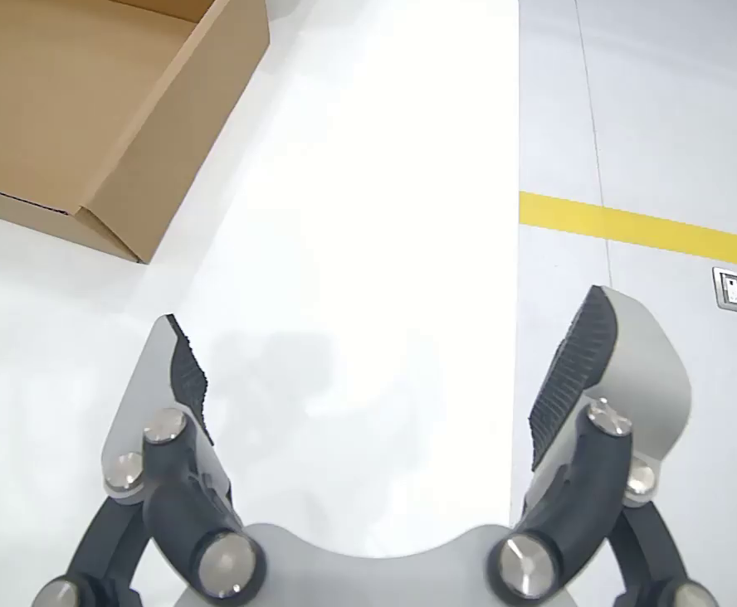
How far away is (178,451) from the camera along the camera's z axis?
0.079m

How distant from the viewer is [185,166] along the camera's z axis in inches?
9.77

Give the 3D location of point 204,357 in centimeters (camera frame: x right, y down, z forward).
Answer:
(-9.2, 3.3, 23.3)

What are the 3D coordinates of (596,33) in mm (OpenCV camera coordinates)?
(688, -811, 1077)

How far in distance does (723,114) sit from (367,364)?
1.489m

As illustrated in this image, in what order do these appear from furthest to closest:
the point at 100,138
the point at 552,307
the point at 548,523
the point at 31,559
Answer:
the point at 552,307 > the point at 100,138 > the point at 31,559 > the point at 548,523

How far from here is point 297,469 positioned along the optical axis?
8.49 inches

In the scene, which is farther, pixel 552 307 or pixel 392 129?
pixel 552 307

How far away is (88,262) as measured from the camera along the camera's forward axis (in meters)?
0.246

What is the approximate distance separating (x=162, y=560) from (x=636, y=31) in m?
1.612

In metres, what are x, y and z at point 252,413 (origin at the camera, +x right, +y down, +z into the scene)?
(-0.063, 0.061, 0.224)

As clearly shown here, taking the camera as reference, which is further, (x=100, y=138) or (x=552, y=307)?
(x=552, y=307)

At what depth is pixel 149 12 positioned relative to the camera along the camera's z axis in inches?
11.71

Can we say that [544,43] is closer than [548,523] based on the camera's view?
No

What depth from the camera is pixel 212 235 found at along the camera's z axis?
0.255 meters

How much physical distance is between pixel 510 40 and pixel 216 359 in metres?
0.341

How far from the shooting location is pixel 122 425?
0.089 meters

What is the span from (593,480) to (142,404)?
9.1cm

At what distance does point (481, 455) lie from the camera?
222 millimetres

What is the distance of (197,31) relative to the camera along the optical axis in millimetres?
214

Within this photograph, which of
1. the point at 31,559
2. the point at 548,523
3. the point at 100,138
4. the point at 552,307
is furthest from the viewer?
the point at 552,307

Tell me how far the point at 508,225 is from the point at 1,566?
1.088 ft

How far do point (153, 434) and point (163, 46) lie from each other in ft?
1.055
